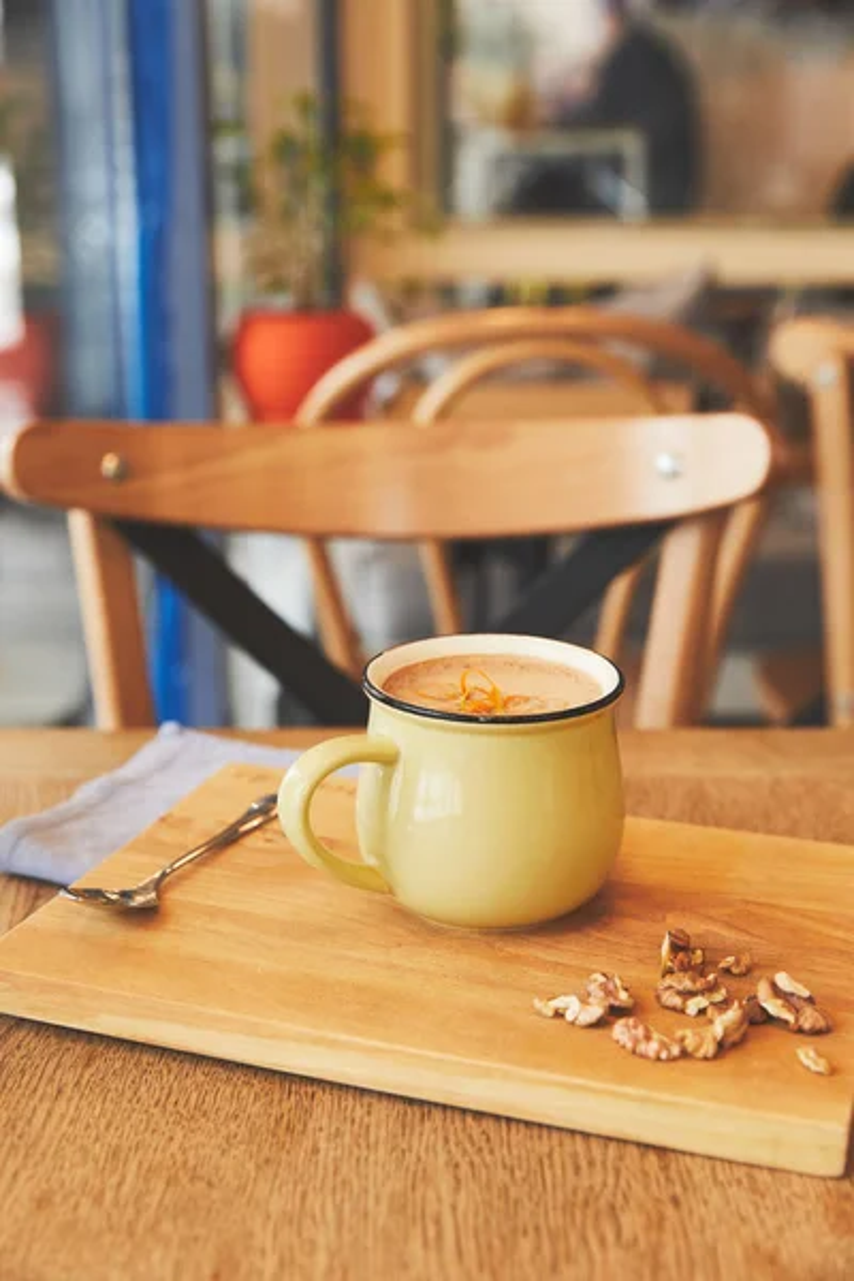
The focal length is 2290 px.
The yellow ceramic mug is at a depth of 798 millimeters.
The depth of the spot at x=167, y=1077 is 774 millimeters.
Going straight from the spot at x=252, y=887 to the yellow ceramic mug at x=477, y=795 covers 92 millimeters.
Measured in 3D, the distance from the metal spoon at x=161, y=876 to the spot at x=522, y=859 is 132 millimeters.
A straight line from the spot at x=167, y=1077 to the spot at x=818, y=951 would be 230 millimeters long.
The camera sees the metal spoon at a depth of 826 millimeters.
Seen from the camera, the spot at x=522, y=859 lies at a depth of 799 millimeters.
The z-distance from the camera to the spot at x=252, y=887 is 825 millimeters.
